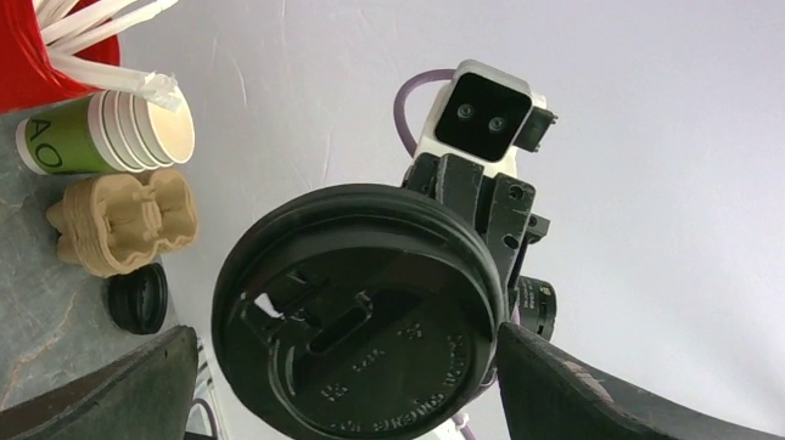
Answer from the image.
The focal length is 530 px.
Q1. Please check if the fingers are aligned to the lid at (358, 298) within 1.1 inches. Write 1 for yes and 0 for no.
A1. 1

